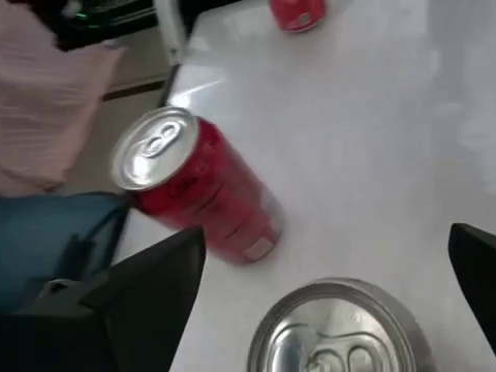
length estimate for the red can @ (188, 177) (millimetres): 119
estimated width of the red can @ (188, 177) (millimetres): 56
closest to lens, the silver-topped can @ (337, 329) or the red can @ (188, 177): silver-topped can
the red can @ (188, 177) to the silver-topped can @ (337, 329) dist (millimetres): 104
